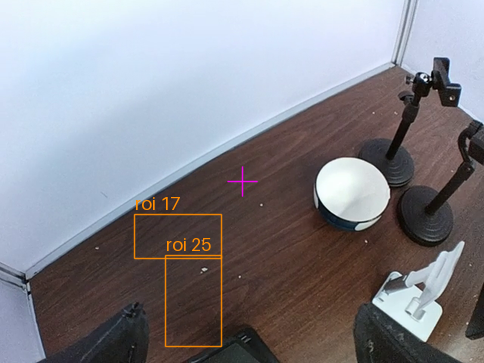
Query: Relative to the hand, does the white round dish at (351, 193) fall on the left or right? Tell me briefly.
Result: right
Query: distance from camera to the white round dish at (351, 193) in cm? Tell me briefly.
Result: Maybe 38.3 cm.
